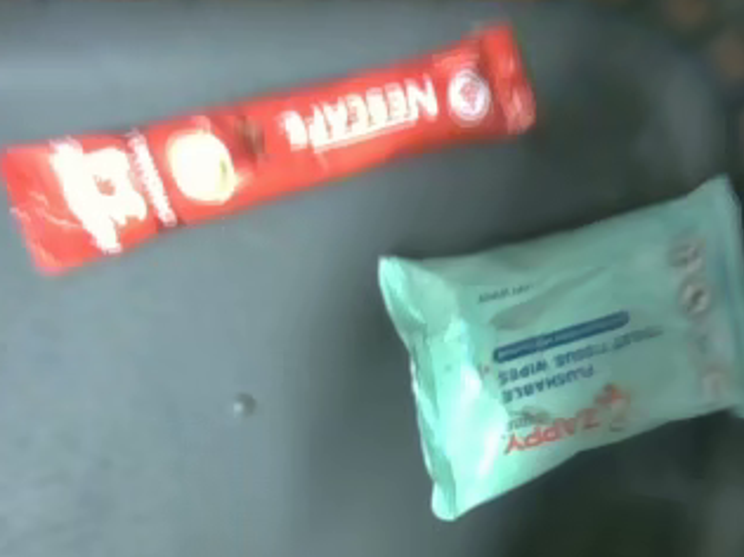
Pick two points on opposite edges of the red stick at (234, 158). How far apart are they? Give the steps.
Real size ≈ 16.0 cm
Edges: (13, 214), (531, 85)
Size in pixels = √((531 − 13)² + (214 − 85)²) = 534 px
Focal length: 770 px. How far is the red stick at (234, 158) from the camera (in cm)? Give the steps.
Distance from the camera = focal length × real size ÷ size in pixels = 770 × 16.0 ÷ 534 = 23.1 cm
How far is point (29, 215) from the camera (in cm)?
21.1
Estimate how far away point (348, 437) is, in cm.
24.5
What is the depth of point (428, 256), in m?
0.248
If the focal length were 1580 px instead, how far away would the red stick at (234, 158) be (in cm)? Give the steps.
Distance from the camera = focal length × real size ÷ size in pixels = 1580 × 16.0 ÷ 534 = 47.3 cm
